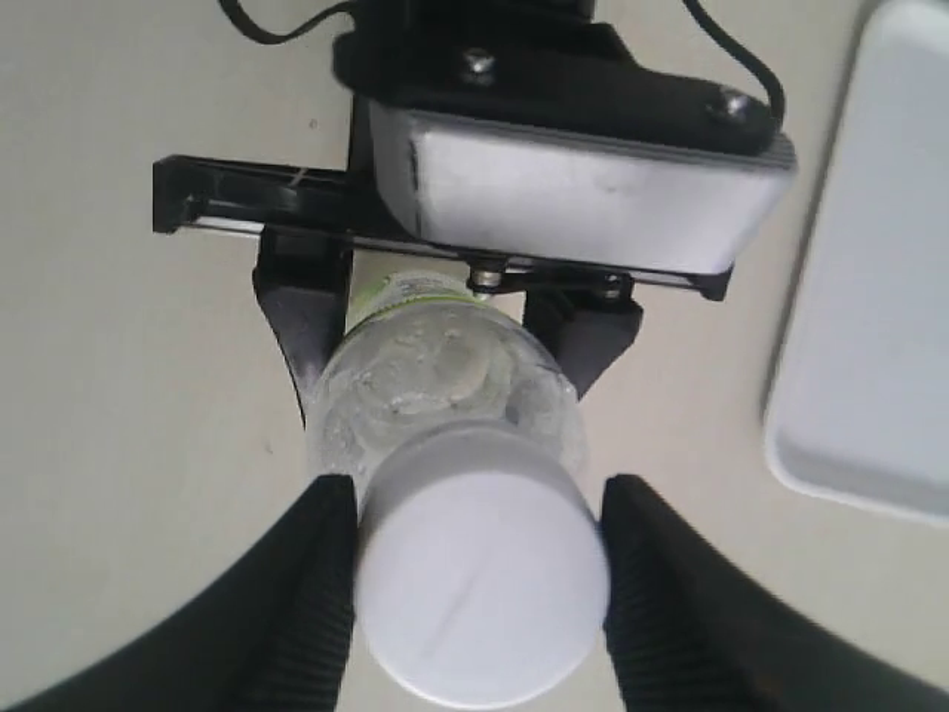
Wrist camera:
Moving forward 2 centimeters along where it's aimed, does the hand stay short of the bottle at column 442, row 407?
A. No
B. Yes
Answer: B. Yes
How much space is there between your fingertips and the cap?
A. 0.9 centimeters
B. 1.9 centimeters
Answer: B. 1.9 centimeters
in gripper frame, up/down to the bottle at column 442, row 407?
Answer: 0.6 centimeters up
